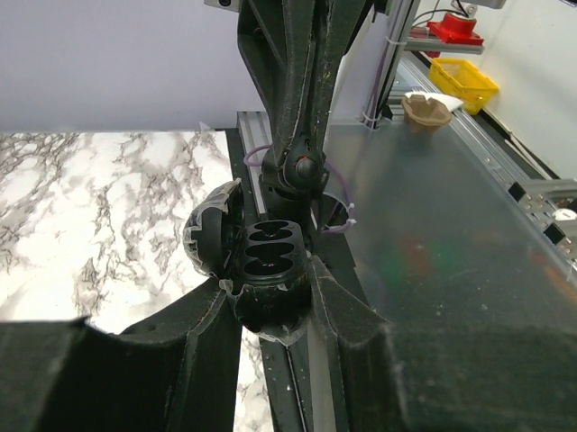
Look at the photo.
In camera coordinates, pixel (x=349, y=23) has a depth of 5.2 in.
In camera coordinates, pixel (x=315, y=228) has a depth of 22.3 in.
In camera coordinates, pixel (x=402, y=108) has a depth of 34.7 in.
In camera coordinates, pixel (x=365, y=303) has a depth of 19.1 in.
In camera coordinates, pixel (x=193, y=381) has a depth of 2.6 in.
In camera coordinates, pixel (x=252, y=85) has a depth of 28.2 in.
